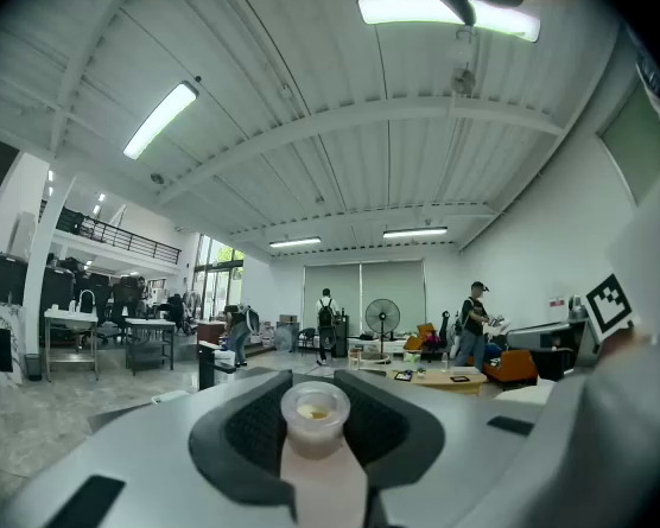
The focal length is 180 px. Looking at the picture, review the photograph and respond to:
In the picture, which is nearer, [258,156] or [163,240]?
[258,156]

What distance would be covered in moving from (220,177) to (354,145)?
6.656 feet

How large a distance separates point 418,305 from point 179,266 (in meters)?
8.42

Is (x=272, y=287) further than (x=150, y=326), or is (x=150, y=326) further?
(x=272, y=287)

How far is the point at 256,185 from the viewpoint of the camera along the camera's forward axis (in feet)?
8.79

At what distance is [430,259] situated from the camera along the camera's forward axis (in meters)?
4.92

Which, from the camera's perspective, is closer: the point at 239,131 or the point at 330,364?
the point at 239,131

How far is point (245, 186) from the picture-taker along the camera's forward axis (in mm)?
2688

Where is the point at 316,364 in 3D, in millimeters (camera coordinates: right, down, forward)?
(-287, 2333, 3753)

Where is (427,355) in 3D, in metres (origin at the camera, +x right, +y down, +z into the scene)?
(2.590, 2.313, 4.046)

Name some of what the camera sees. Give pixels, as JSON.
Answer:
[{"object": "bottle", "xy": [322, 474]}]

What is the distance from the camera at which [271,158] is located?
216.7cm

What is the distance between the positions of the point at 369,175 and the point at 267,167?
146.9 centimetres

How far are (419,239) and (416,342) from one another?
2.69 m

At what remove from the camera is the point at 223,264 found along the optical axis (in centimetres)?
582.5

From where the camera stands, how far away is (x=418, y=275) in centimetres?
505.5

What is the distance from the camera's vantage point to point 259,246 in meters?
5.31

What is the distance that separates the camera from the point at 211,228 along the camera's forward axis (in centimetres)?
378.5
